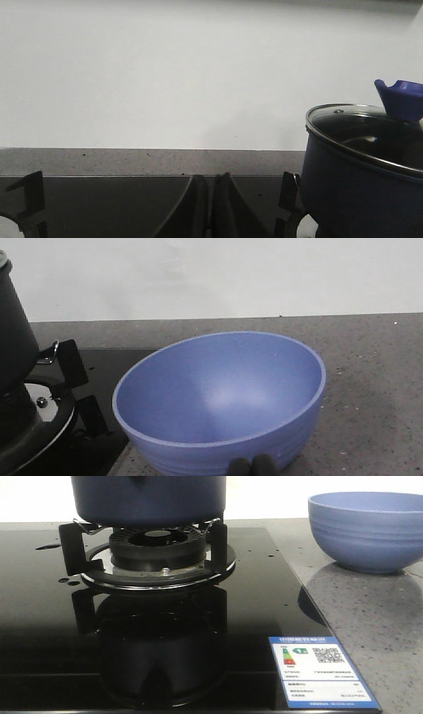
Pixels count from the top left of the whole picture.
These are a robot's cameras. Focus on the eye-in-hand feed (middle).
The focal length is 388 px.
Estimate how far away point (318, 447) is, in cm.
30.8
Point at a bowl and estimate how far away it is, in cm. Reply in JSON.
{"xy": [223, 403], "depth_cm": 34.6}
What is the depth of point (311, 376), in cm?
28.6
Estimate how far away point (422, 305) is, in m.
0.52
